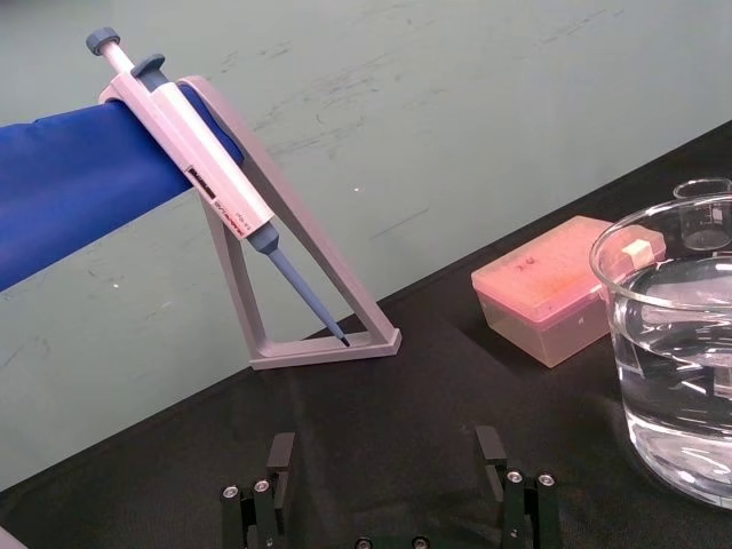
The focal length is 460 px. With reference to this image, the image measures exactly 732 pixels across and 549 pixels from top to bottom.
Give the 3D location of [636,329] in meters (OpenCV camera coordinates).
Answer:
(0.112, 0.023, 0.190)

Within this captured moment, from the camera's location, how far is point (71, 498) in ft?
1.281

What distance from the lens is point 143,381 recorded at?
0.724 meters

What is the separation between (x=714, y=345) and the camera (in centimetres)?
17.1

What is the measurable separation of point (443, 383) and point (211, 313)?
481 millimetres

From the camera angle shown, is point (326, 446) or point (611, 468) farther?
point (326, 446)

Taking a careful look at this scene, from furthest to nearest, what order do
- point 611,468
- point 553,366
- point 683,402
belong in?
point 553,366 → point 611,468 → point 683,402

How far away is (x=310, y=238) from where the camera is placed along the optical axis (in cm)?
35.3

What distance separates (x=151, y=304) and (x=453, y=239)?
502mm

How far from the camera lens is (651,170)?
0.471m

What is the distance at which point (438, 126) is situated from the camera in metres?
0.713

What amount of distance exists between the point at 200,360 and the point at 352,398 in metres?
0.455

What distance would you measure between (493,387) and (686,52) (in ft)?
2.730

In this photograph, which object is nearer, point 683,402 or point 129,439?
point 683,402

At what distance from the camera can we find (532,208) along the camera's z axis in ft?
2.732

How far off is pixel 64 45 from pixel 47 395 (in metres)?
0.498

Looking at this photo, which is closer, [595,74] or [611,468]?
[611,468]

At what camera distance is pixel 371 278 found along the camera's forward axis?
780mm

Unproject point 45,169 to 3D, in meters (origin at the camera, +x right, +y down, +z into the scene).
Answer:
(-0.174, -0.056, 0.240)

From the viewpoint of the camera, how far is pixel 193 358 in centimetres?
73.3

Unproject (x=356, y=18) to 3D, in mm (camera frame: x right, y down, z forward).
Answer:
(-19, -348, 613)

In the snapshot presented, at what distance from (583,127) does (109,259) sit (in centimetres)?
80.0

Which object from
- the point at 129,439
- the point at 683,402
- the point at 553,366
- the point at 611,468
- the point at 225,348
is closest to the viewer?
the point at 683,402
